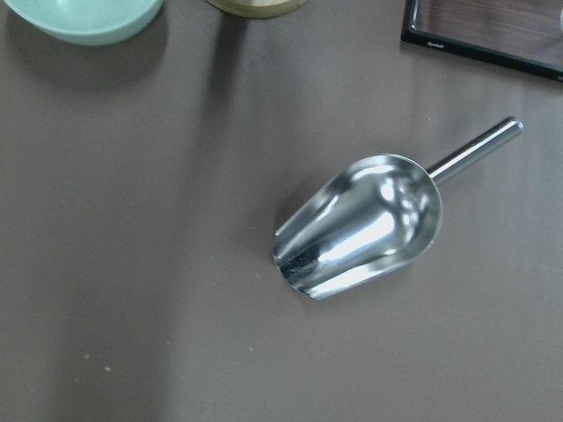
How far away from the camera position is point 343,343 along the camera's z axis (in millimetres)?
364

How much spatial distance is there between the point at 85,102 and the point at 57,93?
0.024 m

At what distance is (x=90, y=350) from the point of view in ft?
1.092

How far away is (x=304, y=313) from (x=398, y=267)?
0.091 meters

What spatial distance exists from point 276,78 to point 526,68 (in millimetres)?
258

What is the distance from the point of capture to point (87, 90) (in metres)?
0.354

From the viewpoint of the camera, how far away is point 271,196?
1.207ft

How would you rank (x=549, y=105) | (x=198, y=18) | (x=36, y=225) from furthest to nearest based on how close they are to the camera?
(x=549, y=105) > (x=198, y=18) > (x=36, y=225)

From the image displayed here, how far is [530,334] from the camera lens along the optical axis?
1.280 ft

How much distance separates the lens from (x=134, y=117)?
1.172ft

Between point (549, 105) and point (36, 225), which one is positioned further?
point (549, 105)

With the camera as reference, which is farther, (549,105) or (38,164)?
(549,105)

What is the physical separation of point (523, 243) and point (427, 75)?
0.625 ft

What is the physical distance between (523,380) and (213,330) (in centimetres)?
29.6

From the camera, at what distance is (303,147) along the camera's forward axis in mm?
377

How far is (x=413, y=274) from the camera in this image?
37.9 centimetres

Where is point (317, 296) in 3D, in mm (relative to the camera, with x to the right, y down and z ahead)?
(30, 77, 359)

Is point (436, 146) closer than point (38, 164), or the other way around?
point (38, 164)

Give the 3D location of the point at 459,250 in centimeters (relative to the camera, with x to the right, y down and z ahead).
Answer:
(16.9, 3.9, 38.9)

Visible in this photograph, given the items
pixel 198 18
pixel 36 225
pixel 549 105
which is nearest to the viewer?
pixel 36 225

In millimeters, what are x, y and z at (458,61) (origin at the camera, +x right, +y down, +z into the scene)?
(177, -149, 409)

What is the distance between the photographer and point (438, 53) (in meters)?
0.407

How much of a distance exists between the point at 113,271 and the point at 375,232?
22.4 cm
